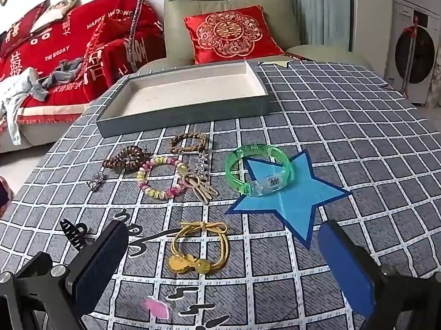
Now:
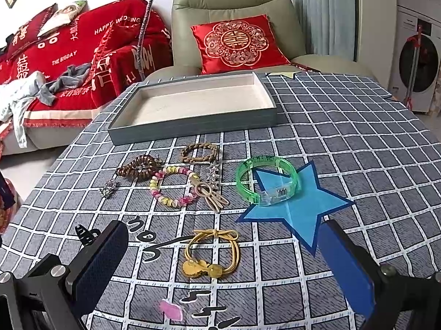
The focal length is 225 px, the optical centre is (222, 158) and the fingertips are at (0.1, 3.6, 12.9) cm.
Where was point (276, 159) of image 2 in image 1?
[268, 147]
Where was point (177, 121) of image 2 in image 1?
[166, 110]
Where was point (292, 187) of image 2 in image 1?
[284, 177]
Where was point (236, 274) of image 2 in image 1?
[225, 269]
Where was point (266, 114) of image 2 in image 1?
[257, 102]
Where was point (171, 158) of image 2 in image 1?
[160, 149]
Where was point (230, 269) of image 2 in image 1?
[219, 264]
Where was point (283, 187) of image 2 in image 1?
[275, 177]
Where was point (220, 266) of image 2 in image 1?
[208, 261]
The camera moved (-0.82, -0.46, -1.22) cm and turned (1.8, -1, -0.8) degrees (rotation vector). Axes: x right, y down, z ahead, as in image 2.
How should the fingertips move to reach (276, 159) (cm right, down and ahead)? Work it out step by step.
In image 1: (268, 147)
Lens distortion: small
With the camera's turn undone = (268, 147) rotated by (-1.8, 1, 0.8) degrees = (272, 155)
Disparity in x = 272 - 276 = -4 px, too small to triangulate
Depth by eye ≈ 29.1 cm
Right of the camera ≈ 7.2 cm
Down from the camera ≈ 0.1 cm
Offset = (right, down, depth) - fingertips = (7.2, 0.1, 29.1) - (0.1, 3.6, 12.9) = (7.1, -3.5, 16.2) cm
Would the fingertips close on that exact spot? no
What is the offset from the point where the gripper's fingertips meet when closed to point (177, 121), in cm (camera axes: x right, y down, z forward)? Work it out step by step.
In image 1: (166, 110)
Lens distortion: small
With the camera's turn undone = (166, 110) rotated by (-1.8, 1, 0.8) degrees = (171, 117)
Disparity in x = 171 - 177 = -6 px, too small to triangulate
Depth by eye ≈ 34.8 cm
Right of the camera ≈ -7.1 cm
Down from the camera ≈ -6.0 cm
Offset = (right, down, depth) - fingertips = (-7.1, -6.0, 34.8) - (0.1, 3.6, 12.9) = (-7.2, -9.6, 21.9) cm
Would the fingertips close on that exact spot? no
